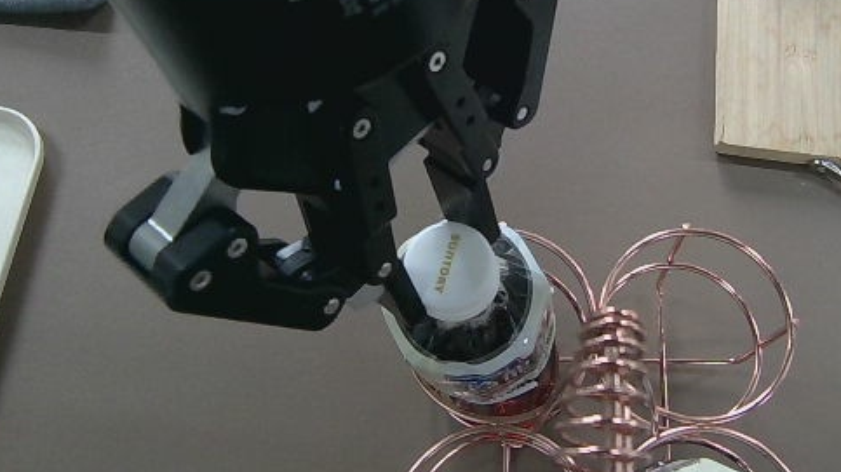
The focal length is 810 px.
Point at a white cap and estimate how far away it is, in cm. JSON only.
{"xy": [451, 263], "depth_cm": 30.0}
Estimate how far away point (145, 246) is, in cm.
19.7
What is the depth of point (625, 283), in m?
0.481
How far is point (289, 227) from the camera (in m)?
0.483
